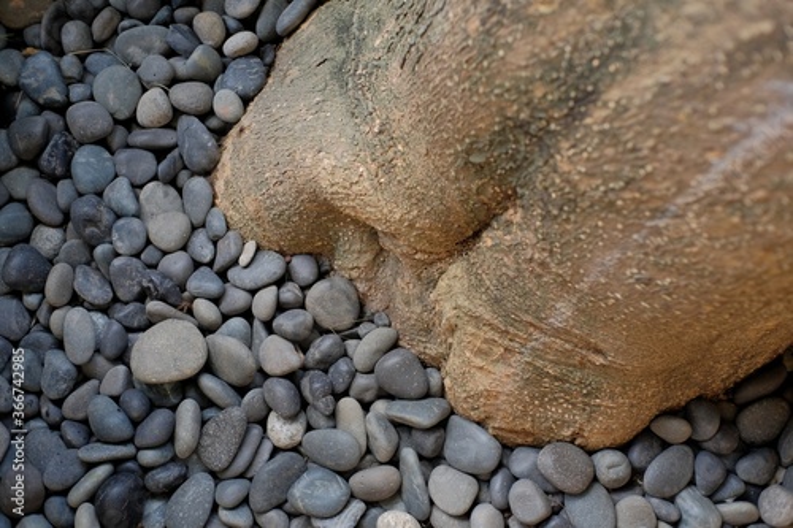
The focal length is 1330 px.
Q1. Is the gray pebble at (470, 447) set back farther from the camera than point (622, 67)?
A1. Yes.

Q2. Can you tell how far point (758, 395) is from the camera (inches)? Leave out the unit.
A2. 32.4

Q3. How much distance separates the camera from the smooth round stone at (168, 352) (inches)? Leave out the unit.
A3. 33.0

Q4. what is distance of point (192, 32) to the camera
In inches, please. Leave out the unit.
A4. 36.5

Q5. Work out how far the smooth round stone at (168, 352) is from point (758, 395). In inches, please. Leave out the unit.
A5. 14.5

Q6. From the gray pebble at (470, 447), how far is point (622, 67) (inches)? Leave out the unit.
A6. 11.0

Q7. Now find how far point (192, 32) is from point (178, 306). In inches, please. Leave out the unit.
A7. 7.8

